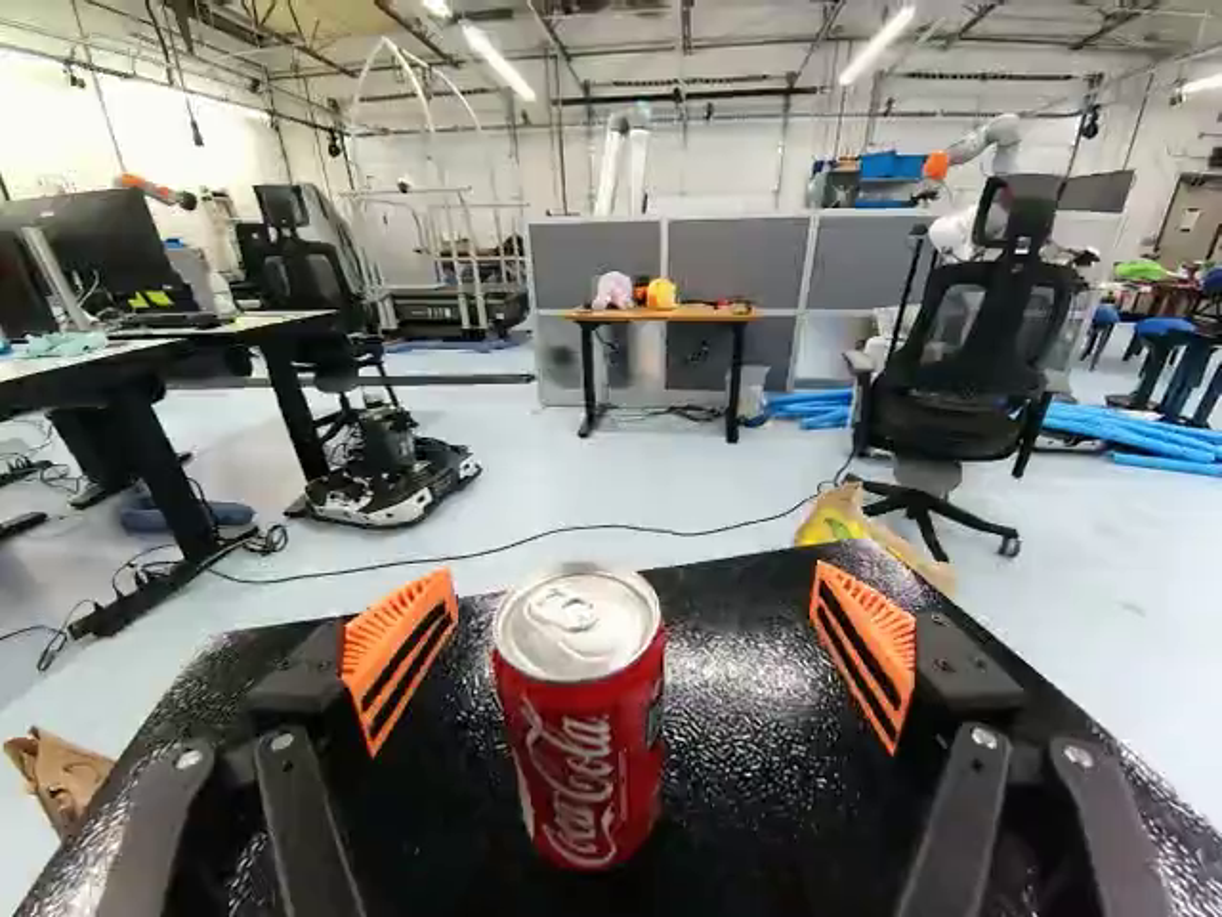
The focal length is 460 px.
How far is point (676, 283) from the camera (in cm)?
271.3
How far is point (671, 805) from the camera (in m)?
0.198
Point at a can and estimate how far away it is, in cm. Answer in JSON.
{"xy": [579, 639], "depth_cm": 14.2}
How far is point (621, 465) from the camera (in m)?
2.364
